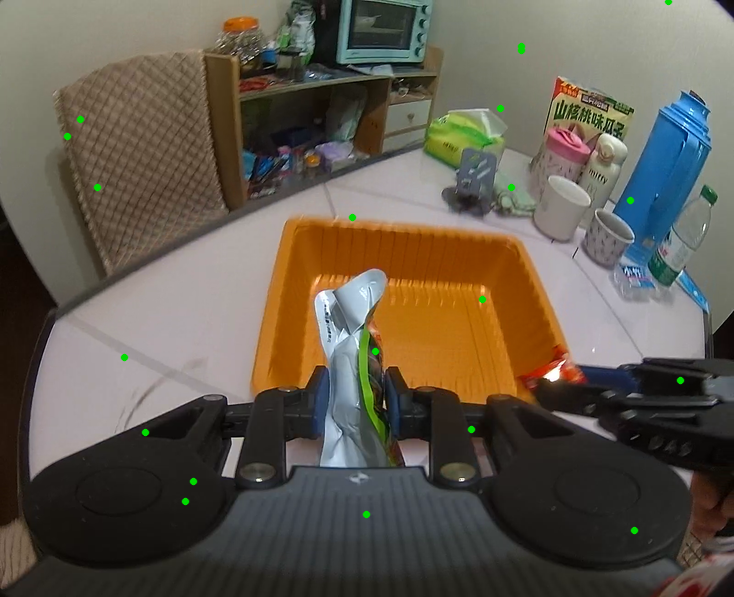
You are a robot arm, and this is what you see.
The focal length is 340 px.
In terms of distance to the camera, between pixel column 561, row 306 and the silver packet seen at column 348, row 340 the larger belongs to pixel column 561, row 306.
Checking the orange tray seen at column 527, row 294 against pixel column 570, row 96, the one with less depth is the orange tray seen at column 527, row 294.
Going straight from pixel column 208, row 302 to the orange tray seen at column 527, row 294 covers 35 centimeters.
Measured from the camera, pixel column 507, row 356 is 34 centimeters away.
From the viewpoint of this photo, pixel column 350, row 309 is 16 centimeters away.
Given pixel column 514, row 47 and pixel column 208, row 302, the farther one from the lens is pixel column 514, row 47.
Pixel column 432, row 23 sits 104 centimeters from the camera.
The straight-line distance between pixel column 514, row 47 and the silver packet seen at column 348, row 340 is 130 centimeters.
